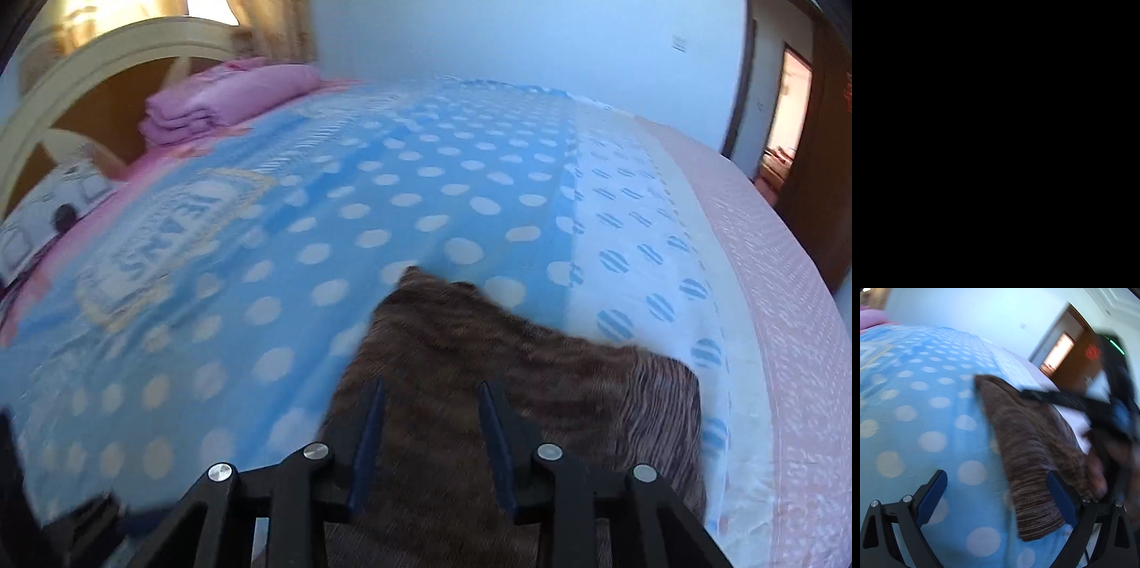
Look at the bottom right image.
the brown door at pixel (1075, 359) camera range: 2091 mm.
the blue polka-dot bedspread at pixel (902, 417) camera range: 133 mm.
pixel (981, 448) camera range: 163 mm.
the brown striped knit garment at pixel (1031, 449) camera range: 152 mm.
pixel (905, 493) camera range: 82 mm.
